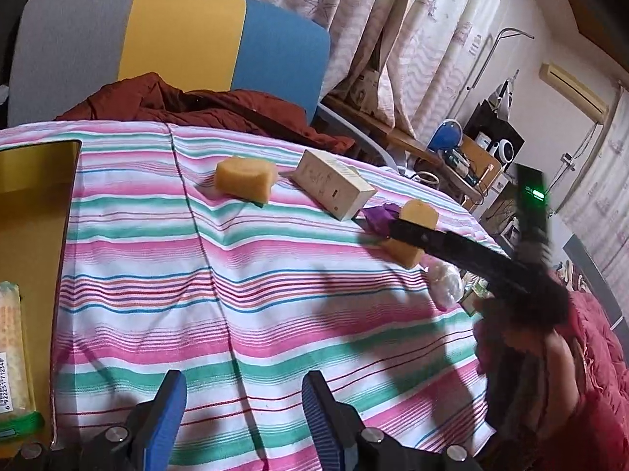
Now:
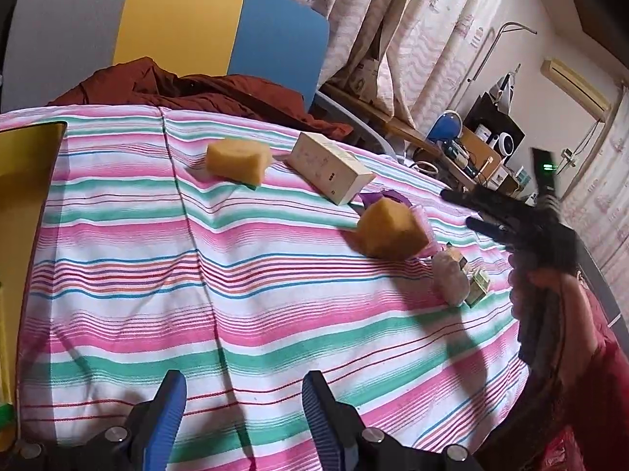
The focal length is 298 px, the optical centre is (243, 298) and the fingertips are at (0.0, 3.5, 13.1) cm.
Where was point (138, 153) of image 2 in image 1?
[149, 171]
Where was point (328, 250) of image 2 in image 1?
[332, 265]
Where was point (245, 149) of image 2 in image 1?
[252, 168]
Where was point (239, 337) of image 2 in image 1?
[251, 349]
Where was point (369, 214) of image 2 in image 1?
[371, 228]
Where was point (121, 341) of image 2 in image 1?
[141, 352]
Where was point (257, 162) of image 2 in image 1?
[264, 181]
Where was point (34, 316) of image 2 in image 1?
[59, 329]
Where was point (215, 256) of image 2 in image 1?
[227, 272]
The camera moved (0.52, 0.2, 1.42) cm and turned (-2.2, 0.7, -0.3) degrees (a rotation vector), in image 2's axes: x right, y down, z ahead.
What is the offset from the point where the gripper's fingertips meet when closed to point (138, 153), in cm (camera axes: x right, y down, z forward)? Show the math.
Match in image 1: (149, 171)
Lens distortion: too large to triangulate
Depth by eye ~ 28.1 cm
Right of the camera ~ -11.4 cm
Down from the camera ~ -15.8 cm
From the fingertips = (right, down, depth) - fingertips = (-11.4, -15.8, 28.1) - (0.0, 3.5, 13.1) = (-11.4, -19.3, 15.0) cm
Is that point where the fingertips would close? no
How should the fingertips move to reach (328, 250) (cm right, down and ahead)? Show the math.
Match in image 1: (332, 265)
Lens distortion: small
Corrected for the turn = (332, 265) rotated by (2.2, -0.7, 0.3) degrees = (329, 254)
Parallax in y = 254 - 250 = 4 px, too small to triangulate
Depth by eye ~ 27.1 cm
Right of the camera ~ 8.0 cm
Down from the camera ~ -4.5 cm
From the fingertips = (right, down, depth) - fingertips = (8.0, -4.5, 27.1) - (0.0, 3.5, 13.1) = (8.0, -8.0, 14.0) cm
Is that point where the fingertips would close? no
